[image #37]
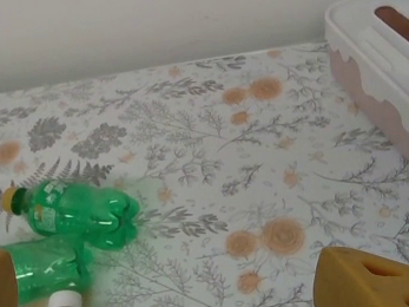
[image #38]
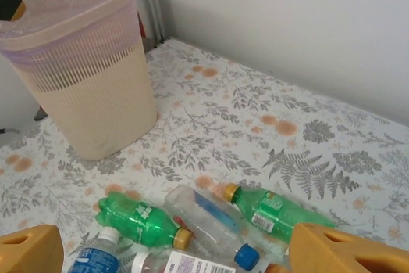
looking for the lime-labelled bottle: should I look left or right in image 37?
Left
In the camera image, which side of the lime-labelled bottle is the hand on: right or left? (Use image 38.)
Right
